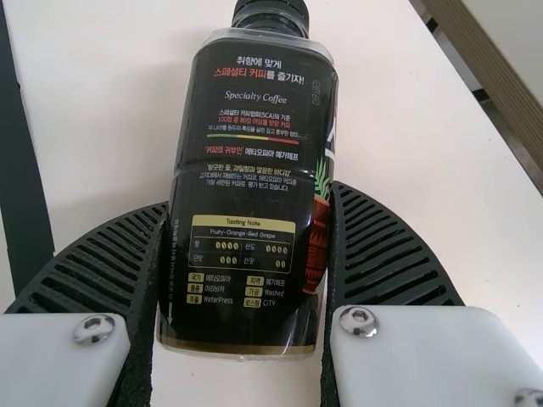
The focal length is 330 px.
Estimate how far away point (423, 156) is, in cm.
22.5
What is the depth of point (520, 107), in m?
0.313
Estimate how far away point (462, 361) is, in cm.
5.5
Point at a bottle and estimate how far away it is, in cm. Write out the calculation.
Pixel: (246, 235)
Opposite edges: (175, 171), (329, 183)
Apparent size = sqrt((329 - 175)**2 + (183 - 171)**2) = 154 px
Physical size ~ 5.0 cm
Distance from the camera = focal length * physical size / apparent size = 330 * 5.0 / 154 = 10.7 cm
